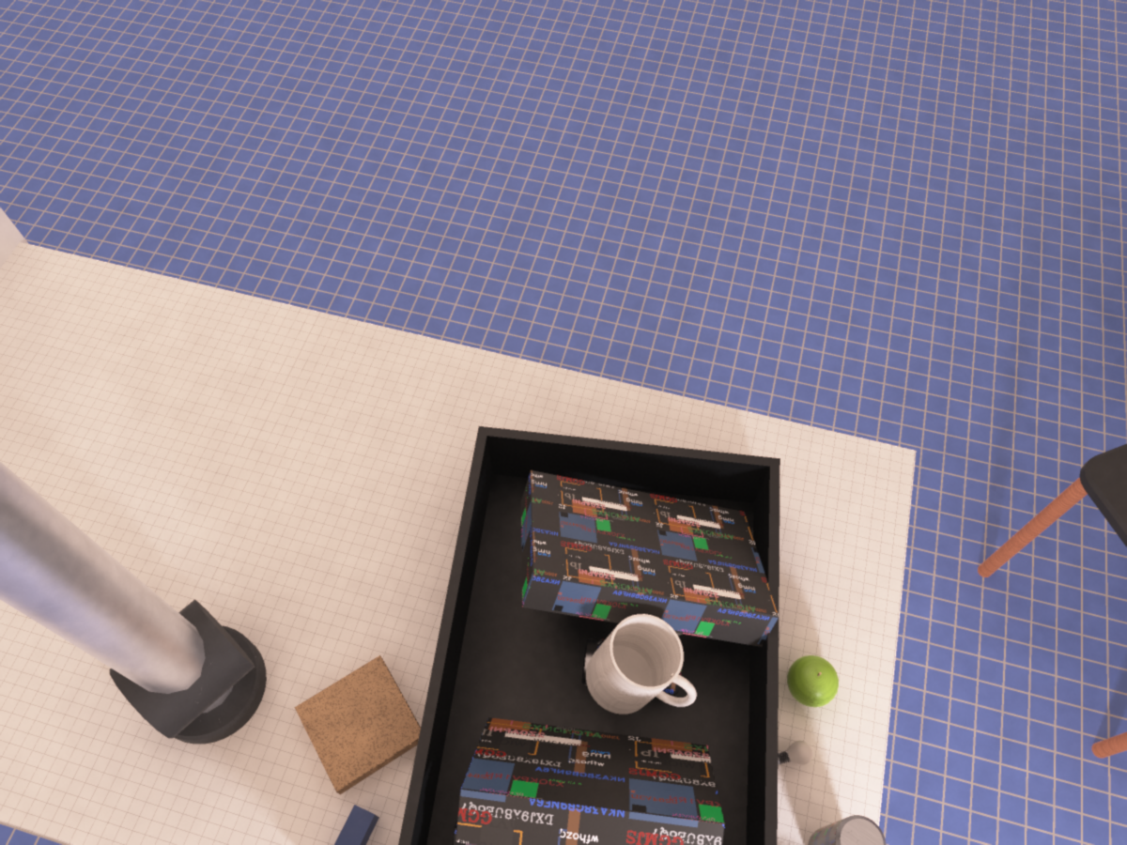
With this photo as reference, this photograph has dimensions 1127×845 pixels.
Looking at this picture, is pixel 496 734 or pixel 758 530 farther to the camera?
pixel 758 530

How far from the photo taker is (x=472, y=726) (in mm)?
1143

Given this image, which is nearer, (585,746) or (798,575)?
(585,746)

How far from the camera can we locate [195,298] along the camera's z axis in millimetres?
1472

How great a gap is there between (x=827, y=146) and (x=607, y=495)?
1.693 meters

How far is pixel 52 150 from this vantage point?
97.54 inches

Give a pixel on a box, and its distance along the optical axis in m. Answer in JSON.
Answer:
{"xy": [586, 790], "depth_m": 0.956}

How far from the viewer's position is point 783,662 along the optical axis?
1185mm

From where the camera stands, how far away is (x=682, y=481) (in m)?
1.259

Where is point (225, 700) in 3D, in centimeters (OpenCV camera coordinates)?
(-41.7, 34.4, 112.7)

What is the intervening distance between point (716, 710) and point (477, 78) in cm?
203.8

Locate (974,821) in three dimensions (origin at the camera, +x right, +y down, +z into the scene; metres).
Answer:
(0.746, 0.725, 1.657)

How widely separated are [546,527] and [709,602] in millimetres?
209

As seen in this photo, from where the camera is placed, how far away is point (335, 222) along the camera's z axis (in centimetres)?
235.1

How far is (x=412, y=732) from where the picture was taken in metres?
1.119

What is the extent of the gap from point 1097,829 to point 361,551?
1.419m

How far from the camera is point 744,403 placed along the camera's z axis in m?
2.088

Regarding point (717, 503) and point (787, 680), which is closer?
point (787, 680)
